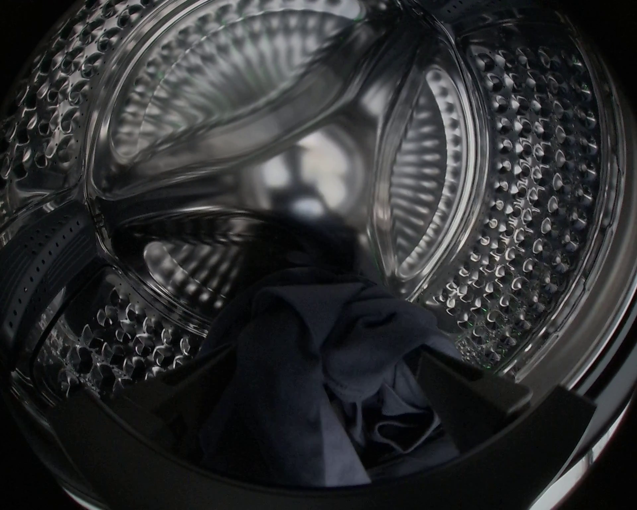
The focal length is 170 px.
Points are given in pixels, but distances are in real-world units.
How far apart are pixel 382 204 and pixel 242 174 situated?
12.4cm

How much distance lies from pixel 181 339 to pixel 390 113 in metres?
0.34

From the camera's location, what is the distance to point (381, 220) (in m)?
0.16

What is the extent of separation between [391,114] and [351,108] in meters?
0.04

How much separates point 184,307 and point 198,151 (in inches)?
8.09

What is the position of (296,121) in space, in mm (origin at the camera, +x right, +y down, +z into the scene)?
(-15, -91, 100)

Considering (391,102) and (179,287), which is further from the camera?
(179,287)

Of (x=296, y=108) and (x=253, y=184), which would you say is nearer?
(x=296, y=108)

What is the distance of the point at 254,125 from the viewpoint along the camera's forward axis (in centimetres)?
9.8

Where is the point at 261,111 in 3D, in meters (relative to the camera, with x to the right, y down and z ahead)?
(-0.039, -0.098, 0.094)

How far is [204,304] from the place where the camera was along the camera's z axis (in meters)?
0.21

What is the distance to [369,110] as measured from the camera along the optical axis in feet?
0.33

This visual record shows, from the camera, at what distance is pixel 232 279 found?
199 mm

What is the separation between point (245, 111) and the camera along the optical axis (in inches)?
3.65

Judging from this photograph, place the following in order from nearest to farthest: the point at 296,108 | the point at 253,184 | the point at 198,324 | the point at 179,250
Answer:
1. the point at 296,108
2. the point at 253,184
3. the point at 179,250
4. the point at 198,324

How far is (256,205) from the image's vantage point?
13.0 cm

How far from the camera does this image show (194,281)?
0.625 ft
